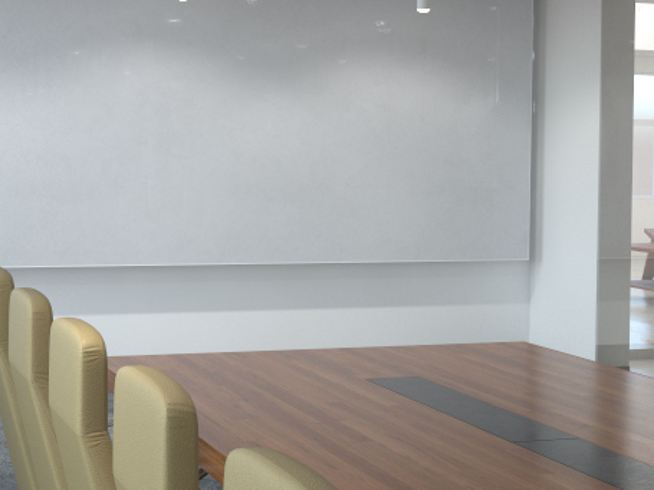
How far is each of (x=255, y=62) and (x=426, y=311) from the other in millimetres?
2596

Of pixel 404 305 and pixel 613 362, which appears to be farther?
pixel 404 305

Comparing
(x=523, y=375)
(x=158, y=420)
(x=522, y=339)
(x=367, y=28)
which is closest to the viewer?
(x=158, y=420)

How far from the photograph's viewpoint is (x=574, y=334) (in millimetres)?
10636

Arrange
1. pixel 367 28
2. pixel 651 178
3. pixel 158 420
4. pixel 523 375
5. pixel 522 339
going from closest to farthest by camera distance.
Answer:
pixel 158 420 → pixel 523 375 → pixel 651 178 → pixel 367 28 → pixel 522 339

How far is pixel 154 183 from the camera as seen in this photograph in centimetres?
965

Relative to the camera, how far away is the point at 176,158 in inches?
382

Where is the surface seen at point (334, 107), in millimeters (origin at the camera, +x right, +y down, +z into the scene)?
(56, -1102, 10174)

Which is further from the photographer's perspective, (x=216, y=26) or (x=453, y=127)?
(x=453, y=127)

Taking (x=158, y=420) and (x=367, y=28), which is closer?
(x=158, y=420)

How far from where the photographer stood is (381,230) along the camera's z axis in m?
10.4

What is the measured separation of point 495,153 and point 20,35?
13.3 feet

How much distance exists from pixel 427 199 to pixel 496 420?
19.0 ft

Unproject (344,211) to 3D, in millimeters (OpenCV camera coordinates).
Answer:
(134, -268, 10277)

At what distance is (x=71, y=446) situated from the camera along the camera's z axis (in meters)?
3.44

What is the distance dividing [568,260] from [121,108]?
388 cm

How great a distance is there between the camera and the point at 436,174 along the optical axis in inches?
416

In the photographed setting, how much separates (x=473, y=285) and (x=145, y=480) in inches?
336

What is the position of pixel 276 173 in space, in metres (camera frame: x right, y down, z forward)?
(-0.40, -0.57, 10.03)

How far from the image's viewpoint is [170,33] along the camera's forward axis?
31.5ft

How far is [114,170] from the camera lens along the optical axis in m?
9.52

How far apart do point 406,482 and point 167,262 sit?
6.03 m

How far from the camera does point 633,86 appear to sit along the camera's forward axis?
9781 mm
